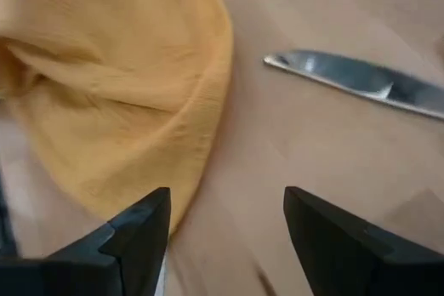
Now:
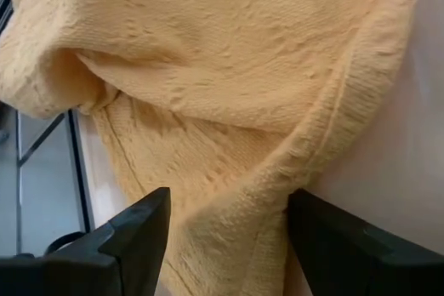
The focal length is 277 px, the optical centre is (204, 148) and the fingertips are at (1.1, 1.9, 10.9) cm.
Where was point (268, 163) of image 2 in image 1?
[166, 129]
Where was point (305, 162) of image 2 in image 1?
[191, 128]
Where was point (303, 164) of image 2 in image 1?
[189, 130]
